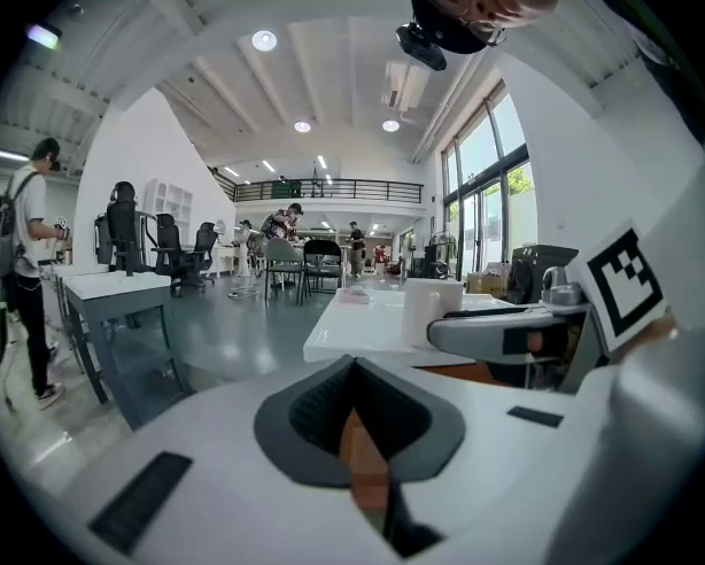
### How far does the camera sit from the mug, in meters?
0.21

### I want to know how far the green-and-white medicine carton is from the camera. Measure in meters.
not in this picture

